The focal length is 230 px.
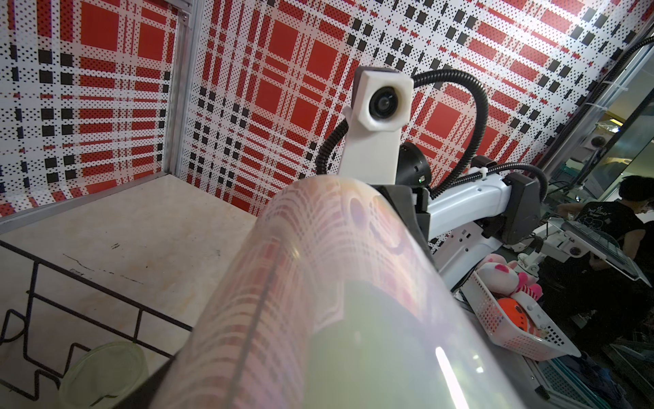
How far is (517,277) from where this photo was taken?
74.8 centimetres

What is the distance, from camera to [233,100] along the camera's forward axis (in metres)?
0.691

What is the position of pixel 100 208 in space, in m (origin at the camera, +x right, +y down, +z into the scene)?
(-0.534, 0.013, 0.528)

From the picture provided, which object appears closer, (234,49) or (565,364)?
(234,49)

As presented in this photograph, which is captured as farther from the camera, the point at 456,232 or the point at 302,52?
the point at 302,52

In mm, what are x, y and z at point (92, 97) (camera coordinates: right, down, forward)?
(-529, -215, 505)

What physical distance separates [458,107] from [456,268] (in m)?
0.416

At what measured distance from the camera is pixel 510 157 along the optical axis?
0.640 metres

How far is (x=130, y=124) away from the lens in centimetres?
61.2

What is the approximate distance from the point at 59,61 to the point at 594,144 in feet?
3.842

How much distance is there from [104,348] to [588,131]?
3.191ft

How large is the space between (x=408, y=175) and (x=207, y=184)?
762 mm

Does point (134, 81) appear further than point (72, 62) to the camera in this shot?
Yes

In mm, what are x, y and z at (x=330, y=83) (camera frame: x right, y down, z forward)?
(-4, -306, 635)

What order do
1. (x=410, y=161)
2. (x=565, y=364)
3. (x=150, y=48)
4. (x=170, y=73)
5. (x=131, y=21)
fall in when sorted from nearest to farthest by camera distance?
(x=410, y=161) < (x=131, y=21) < (x=150, y=48) < (x=170, y=73) < (x=565, y=364)

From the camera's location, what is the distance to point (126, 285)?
0.417 metres

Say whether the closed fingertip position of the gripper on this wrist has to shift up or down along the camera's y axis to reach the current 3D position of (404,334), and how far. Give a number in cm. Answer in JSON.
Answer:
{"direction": "up", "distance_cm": 2.2}

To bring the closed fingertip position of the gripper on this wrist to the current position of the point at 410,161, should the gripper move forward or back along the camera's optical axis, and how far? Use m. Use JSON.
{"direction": "forward", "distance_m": 0.160}

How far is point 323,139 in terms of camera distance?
0.691m

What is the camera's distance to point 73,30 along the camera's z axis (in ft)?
1.403

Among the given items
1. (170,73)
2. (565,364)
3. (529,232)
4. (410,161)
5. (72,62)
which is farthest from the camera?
(565,364)

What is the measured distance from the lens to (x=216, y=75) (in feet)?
2.209

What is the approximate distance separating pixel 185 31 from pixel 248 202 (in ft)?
1.591

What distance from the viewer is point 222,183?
31.39 inches

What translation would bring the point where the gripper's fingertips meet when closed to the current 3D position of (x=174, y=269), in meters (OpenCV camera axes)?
(-0.328, 0.081, 0.385)

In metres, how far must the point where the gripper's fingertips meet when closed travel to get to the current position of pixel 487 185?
0.333

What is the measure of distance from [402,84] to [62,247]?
2.064 ft
